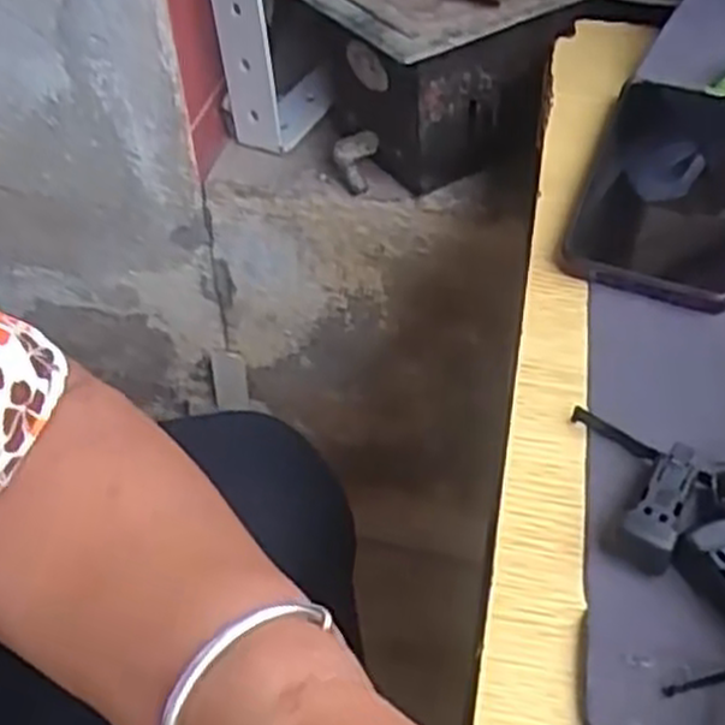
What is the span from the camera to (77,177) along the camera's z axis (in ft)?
2.14

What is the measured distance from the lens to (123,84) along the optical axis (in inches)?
23.19

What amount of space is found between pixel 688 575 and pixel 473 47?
1.149 ft

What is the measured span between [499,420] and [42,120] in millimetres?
393

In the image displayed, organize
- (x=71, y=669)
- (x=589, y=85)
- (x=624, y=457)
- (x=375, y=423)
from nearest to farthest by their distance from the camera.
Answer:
(x=71, y=669), (x=624, y=457), (x=589, y=85), (x=375, y=423)

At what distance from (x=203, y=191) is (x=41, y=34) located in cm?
14.2

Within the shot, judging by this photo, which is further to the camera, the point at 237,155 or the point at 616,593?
the point at 237,155

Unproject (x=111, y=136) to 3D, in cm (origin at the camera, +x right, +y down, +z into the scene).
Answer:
(-16.8, -15.2, 62.1)

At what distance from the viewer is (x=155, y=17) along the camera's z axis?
0.55 meters

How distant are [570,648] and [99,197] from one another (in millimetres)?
483

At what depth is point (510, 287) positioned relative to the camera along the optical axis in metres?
0.64

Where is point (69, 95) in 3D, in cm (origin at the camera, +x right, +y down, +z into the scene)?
(-19.1, -17.4, 60.3)

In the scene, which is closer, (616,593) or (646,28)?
(616,593)

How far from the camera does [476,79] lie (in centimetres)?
58.2

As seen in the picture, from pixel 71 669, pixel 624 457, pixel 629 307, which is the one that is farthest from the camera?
pixel 629 307

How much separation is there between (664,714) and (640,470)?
9.2 centimetres

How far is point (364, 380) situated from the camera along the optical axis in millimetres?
745

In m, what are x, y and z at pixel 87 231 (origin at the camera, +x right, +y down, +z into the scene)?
(-0.203, -0.097, 0.686)

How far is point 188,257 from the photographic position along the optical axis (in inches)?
26.96

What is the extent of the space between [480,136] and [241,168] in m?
0.17

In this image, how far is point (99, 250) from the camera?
696 millimetres

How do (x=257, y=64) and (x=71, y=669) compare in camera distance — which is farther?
(x=257, y=64)

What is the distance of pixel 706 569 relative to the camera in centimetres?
31.5
